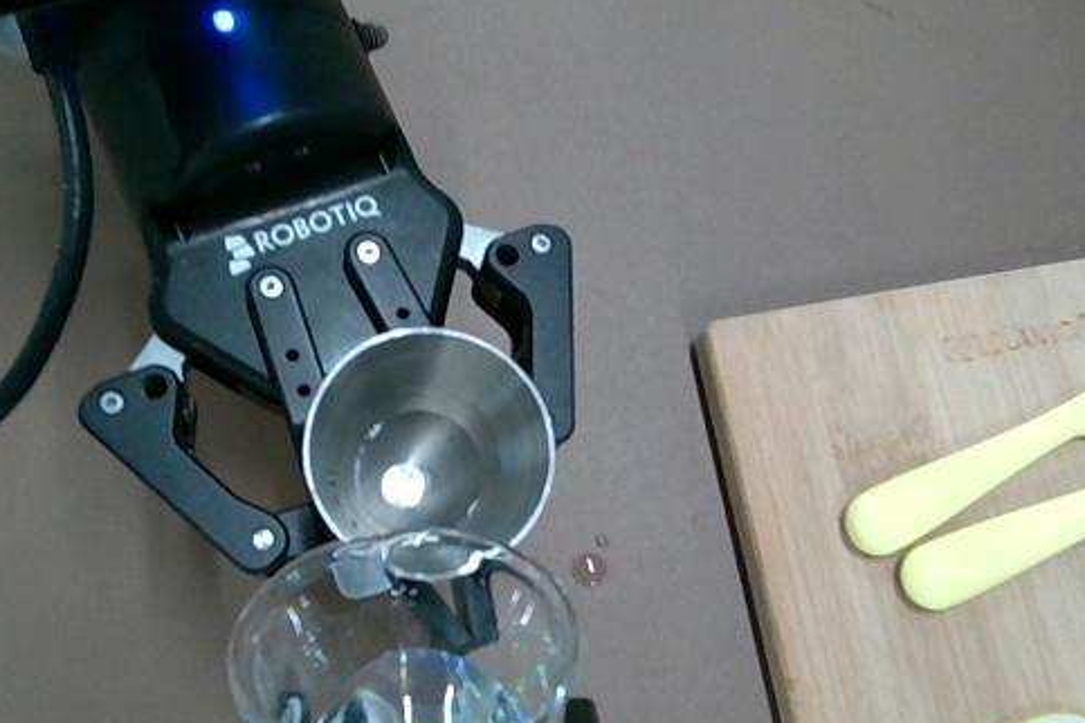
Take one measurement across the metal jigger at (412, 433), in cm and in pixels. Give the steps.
Actual size ≈ 4.7 cm
Opposite edges: (304, 429), (554, 439)
Apparent size = √((554 - 304)² + (439 - 429)²) = 250 px
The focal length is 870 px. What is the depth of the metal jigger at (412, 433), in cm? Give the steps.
Depth = focal length · actual size / apparent size = 870 · 4.7 / 250 = 16.4 cm
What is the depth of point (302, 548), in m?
0.182
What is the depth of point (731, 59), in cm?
35.0
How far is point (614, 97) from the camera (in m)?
0.345
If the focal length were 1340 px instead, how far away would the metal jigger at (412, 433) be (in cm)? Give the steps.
Depth = focal length · actual size / apparent size = 1340 · 4.7 / 250 = 25.2 cm
